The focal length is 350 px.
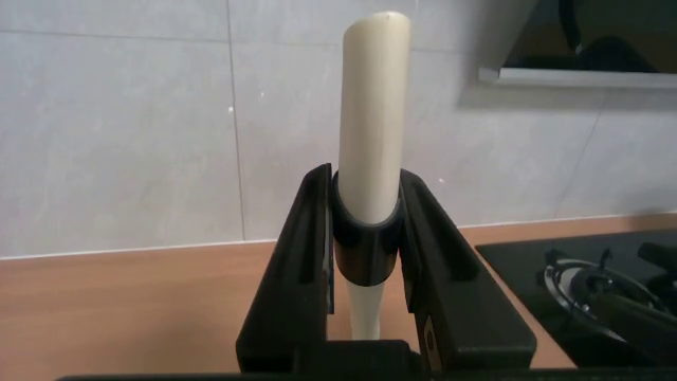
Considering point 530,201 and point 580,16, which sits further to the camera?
point 530,201

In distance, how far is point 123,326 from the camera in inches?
20.19

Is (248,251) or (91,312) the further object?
(248,251)

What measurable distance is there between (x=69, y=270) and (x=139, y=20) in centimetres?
43.7

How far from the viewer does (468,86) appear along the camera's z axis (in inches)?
26.47

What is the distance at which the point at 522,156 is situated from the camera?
793mm

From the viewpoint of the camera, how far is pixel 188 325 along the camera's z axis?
52.7 centimetres

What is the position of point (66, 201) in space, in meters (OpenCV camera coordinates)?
(-0.500, 0.011, 0.636)

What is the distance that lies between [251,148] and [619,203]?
1.018 m

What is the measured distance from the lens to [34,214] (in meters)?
0.637

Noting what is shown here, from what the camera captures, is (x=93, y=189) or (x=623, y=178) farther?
(x=623, y=178)

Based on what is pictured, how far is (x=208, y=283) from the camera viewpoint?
0.609 meters

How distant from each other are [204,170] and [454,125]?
0.508m

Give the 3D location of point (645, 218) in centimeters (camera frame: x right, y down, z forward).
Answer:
(90.9, 6.7, 99.9)

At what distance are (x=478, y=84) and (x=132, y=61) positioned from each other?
616 millimetres

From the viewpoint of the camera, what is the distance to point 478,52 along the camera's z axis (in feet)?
2.108

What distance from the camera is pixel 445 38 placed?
61.8 cm

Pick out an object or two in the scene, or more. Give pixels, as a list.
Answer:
- cream round-handled knife (373, 107)
